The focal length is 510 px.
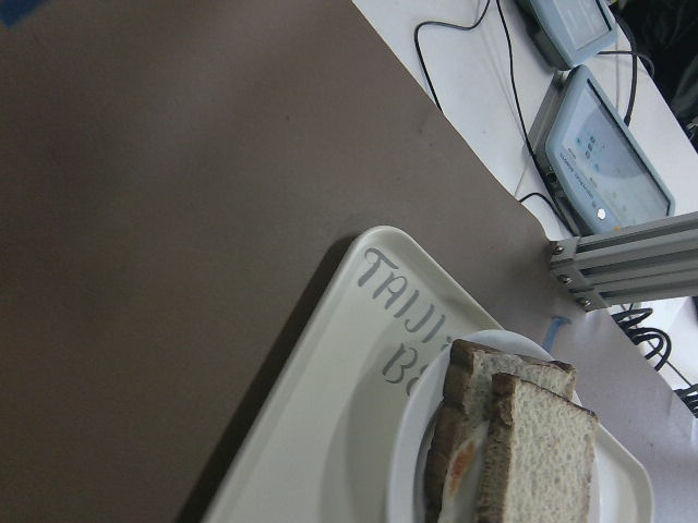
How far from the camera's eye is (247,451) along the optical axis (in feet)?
0.80

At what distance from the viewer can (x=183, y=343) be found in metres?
0.24

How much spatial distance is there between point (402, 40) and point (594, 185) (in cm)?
34.5

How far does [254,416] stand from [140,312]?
7.8 centimetres

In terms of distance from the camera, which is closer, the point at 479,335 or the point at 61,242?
the point at 61,242

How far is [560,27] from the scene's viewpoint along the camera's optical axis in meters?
0.72

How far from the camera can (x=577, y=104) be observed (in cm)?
72.1

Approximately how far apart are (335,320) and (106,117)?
0.16 meters

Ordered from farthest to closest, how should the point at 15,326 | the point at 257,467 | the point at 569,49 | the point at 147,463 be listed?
1. the point at 569,49
2. the point at 257,467
3. the point at 147,463
4. the point at 15,326

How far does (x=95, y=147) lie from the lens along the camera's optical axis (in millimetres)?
236

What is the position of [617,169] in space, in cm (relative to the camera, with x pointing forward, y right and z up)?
(75.3, 39.8, 14.1)

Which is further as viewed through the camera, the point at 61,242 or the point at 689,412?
the point at 689,412

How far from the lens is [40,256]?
0.706 ft

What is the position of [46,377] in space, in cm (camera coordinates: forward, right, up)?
(20.9, -12.5, -4.7)

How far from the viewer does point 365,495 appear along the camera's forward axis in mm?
290

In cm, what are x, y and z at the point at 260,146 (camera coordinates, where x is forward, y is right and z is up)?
(29.0, -5.1, 6.8)

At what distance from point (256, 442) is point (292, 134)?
0.18 metres

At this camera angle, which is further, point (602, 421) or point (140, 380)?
point (602, 421)

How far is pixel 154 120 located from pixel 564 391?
28.2 centimetres

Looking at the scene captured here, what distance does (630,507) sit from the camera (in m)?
0.46

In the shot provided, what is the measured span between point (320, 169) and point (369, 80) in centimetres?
8.6

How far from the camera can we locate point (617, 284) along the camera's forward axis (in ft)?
1.40

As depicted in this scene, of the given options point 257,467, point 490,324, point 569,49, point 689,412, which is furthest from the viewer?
point 569,49
